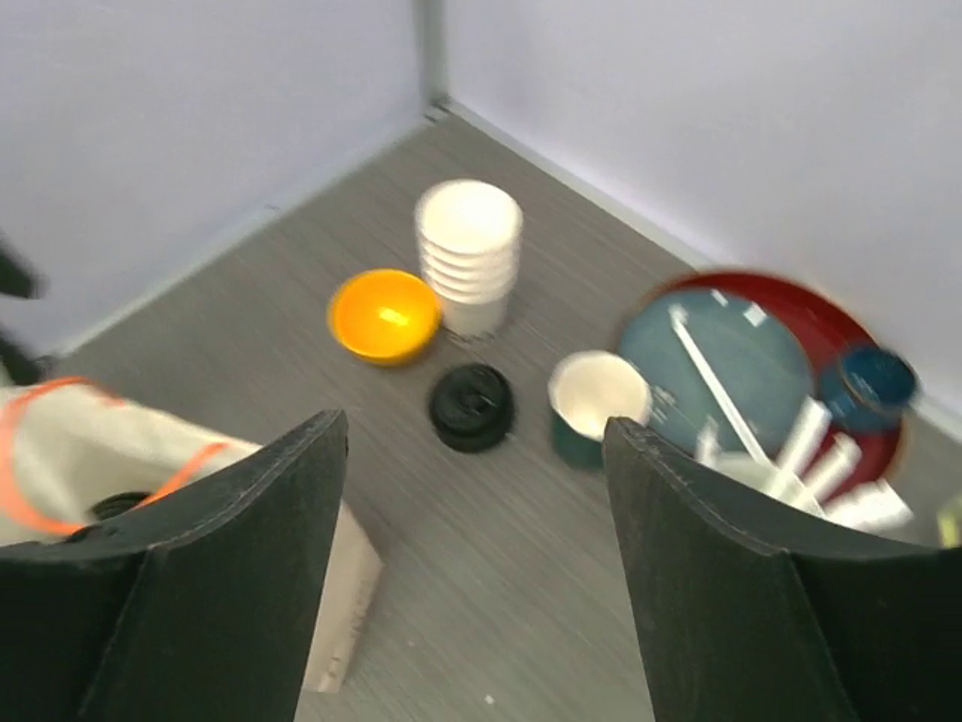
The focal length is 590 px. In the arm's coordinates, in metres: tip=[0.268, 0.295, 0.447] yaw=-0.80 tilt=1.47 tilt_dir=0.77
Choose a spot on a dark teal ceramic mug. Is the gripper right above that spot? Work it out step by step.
Dark teal ceramic mug: at (595, 387)
Where the gripper would land: (483, 658)
Gap right in the image: about 0.102 m
Gap up in the image: about 0.212 m
Image right, in the arm's axes = (cos(yaw), sin(yaw)) = (cos(-0.80), sin(-0.80)) = (0.697, -0.717)
Image up, in the arm's axes = (-sin(yaw), cos(yaw)) = (0.717, 0.697)
Move = gap right * image right + gap up * image up = 0.102 * (0.697, -0.717) + 0.212 * (0.717, 0.697) = (0.223, 0.075) m
Goal = tip + move = (0.268, 0.295) + (0.223, 0.075) = (0.491, 0.370) m
Length of the move = sqrt(0.223^2 + 0.075^2) = 0.235 m
Lined up (within 0.02 m)? 0.235 >= 0.02, so no
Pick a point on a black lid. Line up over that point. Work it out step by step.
Black lid: at (472, 399)
Where the gripper would land: (483, 658)
Gap right in the image: about -0.013 m
Gap up in the image: about 0.227 m
Image right, in the arm's axes = (cos(yaw), sin(yaw)) = (cos(-0.80), sin(-0.80)) = (0.697, -0.717)
Image up, in the arm's axes = (-sin(yaw), cos(yaw)) = (0.717, 0.697)
Move = gap right * image right + gap up * image up = -0.013 * (0.697, -0.717) + 0.227 * (0.717, 0.697) = (0.154, 0.168) m
Goal = tip + move = (0.268, 0.295) + (0.154, 0.168) = (0.422, 0.463) m
Length of the move = sqrt(0.154^2 + 0.168^2) = 0.228 m
Lined up to begin with (within 0.02 m)? 0.228 >= 0.02, so no
